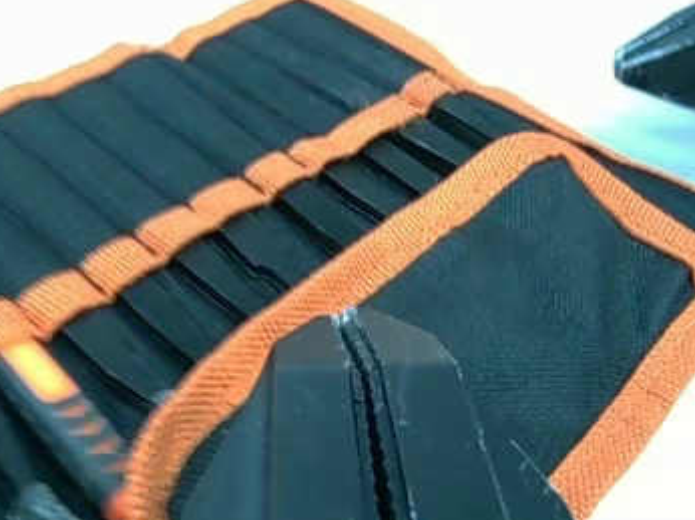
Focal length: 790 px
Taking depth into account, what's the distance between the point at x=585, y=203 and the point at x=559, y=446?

69 mm

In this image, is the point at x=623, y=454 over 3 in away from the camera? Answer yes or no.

Yes

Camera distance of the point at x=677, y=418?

176 mm

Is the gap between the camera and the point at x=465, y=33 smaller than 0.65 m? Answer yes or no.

Yes

